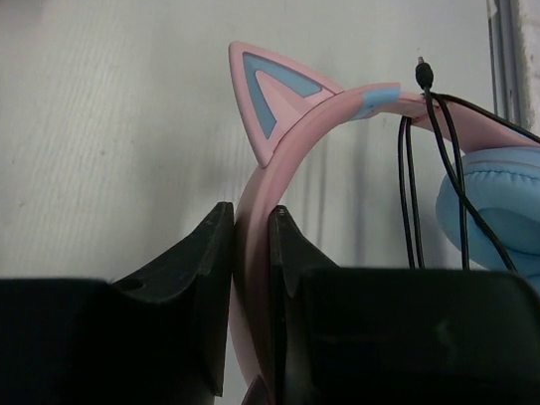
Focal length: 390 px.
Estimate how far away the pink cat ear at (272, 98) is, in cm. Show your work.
Actual size ~ 3.9 cm
Endpoints: (229, 54), (297, 123)
Size in pixels = sqrt((297 - 229)**2 + (123 - 54)**2) = 97 px
Distance from the camera = focal length * actual size / size in pixels = 390 * 3.9 / 97 = 15.7 cm
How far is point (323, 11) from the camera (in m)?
0.278
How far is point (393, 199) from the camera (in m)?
0.271
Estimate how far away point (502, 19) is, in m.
0.363
